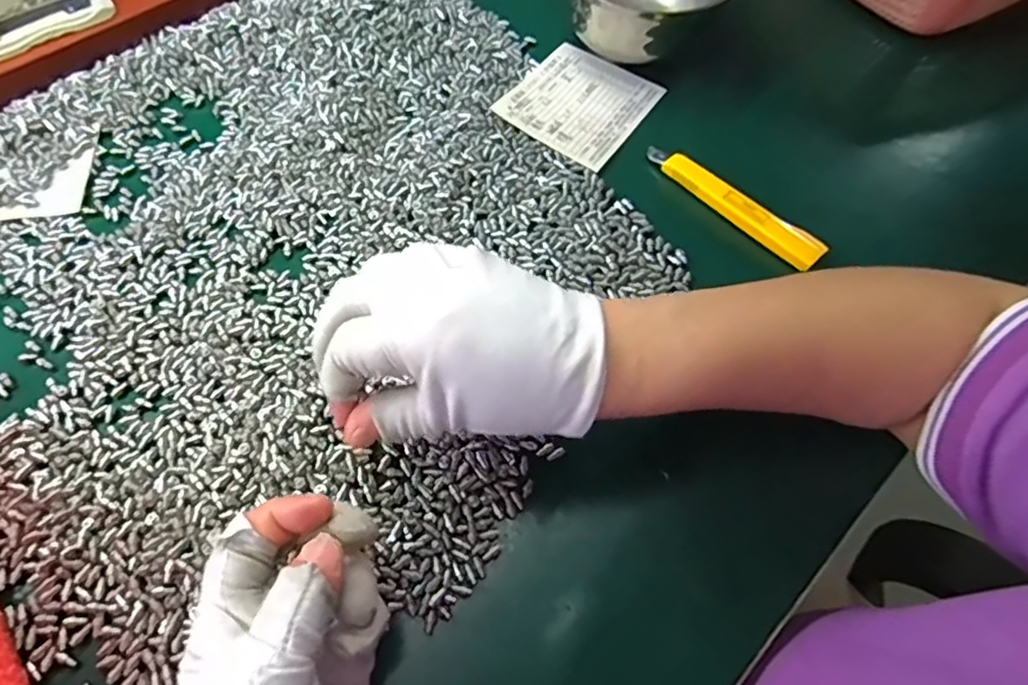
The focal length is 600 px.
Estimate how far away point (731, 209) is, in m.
0.384
